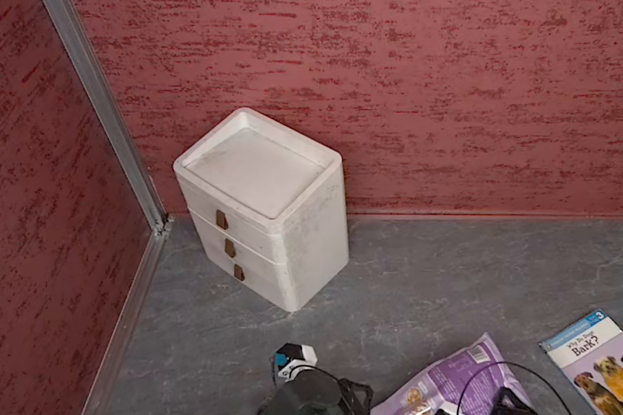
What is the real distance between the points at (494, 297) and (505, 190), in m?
0.27
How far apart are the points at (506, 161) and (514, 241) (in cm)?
18.4
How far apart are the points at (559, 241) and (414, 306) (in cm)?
38.1
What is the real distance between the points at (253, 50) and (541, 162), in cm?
63.4
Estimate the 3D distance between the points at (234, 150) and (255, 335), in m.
0.37
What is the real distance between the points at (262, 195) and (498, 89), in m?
0.49
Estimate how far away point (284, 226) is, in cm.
88.5
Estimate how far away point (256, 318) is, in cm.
105.4
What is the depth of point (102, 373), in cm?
102.8
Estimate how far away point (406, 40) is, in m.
0.93
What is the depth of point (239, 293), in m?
1.09
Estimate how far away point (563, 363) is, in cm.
98.9
